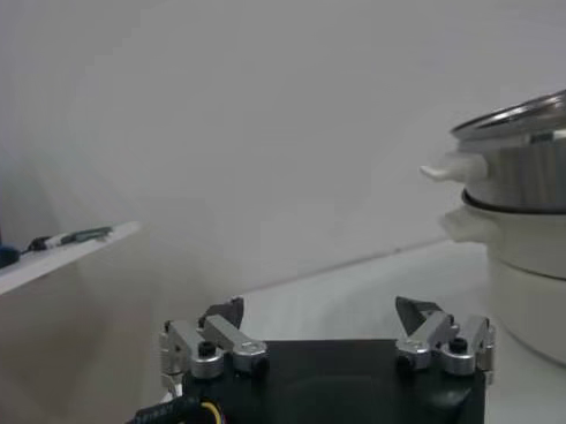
Can you tell how far point [432, 213] is from the camera? 70.3 cm
How far do you reckon point [118, 290] is from point [216, 82]? 48.8 cm
What's the camera depth reading for point [236, 152]? 73.7 cm
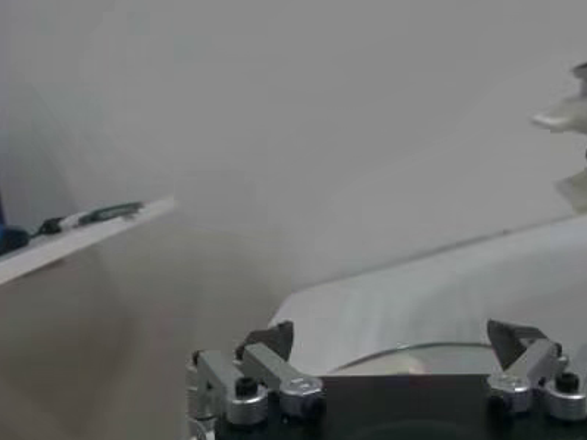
Can you tell how far point [144, 199] is from the camera? 84.2 cm
How far do you reckon point [200, 228] is from point [458, 317]? 47.2 cm
What's the camera depth reading for point [116, 6]? 77.4 cm
